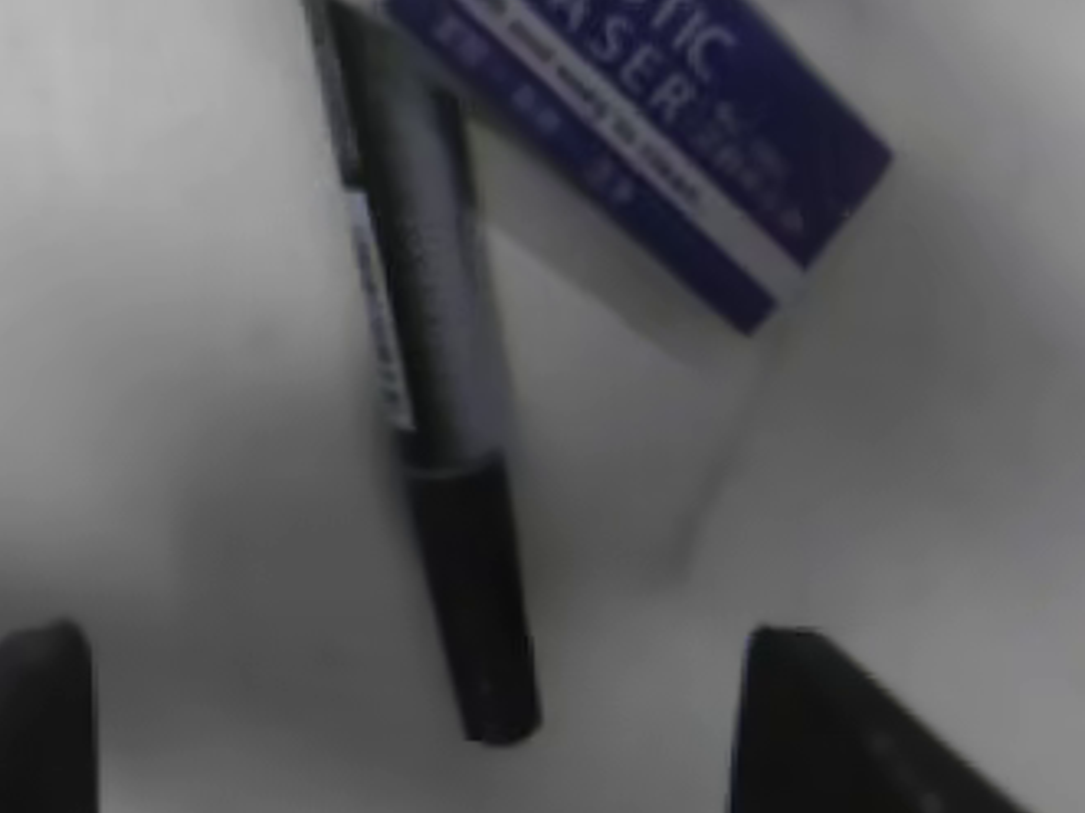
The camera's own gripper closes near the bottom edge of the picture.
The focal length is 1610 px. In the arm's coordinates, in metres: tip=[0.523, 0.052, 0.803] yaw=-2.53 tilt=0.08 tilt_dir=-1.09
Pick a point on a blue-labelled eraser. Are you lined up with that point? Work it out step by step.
Blue-labelled eraser: at (647, 86)
Where the gripper would land: (407, 605)
Error right in the picture: about 0.016 m
Error up in the picture: about 0.050 m
Picture right, in the arm's axes = (cos(yaw), sin(yaw)) = (cos(-2.53), sin(-2.53)) = (-0.819, -0.574)
Picture up, in the arm's axes = (-sin(yaw), cos(yaw)) = (0.574, -0.819)
Move = error right * picture right + error up * picture up = 0.016 * (-0.819, -0.574) + 0.050 * (0.574, -0.819) = (0.016, -0.050) m
New position = tip + move = (0.523, 0.052) + (0.016, -0.050) = (0.539, 0.002) m
Distance to move = sqrt(0.016^2 + (-0.050)^2) = 0.052 m
Lined up (within 0.02 m)? 0.052 >= 0.02, so no
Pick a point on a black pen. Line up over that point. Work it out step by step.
Black pen: at (388, 211)
Where the gripper would land: (407, 605)
Error right in the picture: about -0.002 m
Error up in the picture: about 0.038 m
Picture right, in the arm's axes = (cos(yaw), sin(yaw)) = (cos(-2.53), sin(-2.53)) = (-0.819, -0.574)
Picture up, in the arm's axes = (-sin(yaw), cos(yaw)) = (0.574, -0.819)
Move = error right * picture right + error up * picture up = -0.002 * (-0.819, -0.574) + 0.038 * (0.574, -0.819) = (0.023, -0.030) m
New position = tip + move = (0.523, 0.052) + (0.023, -0.030) = (0.546, 0.022) m
Distance to move = sqrt(0.023^2 + (-0.030)^2) = 0.038 m
Already lined up (within 0.02 m)? 0.038 >= 0.02, so no
